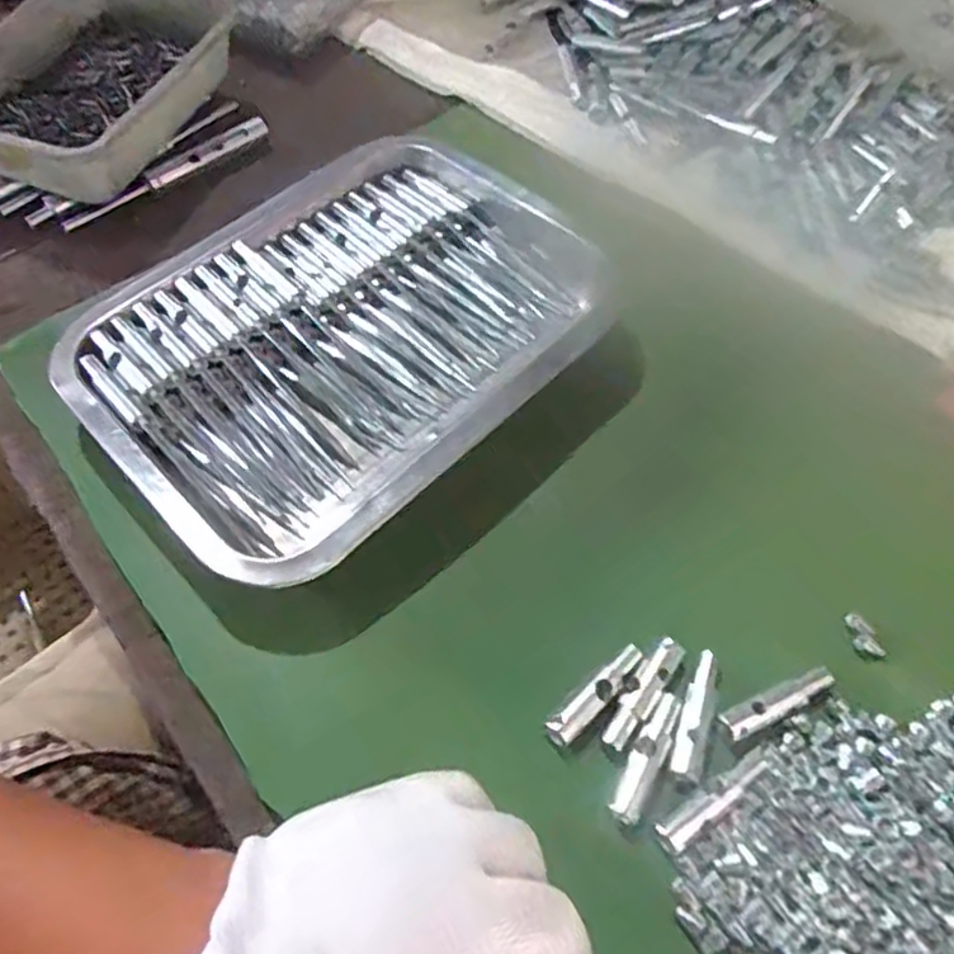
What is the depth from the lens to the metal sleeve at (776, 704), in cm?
30.5
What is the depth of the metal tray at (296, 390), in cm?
39.8
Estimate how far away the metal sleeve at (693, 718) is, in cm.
30.3
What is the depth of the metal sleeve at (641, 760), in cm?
29.6
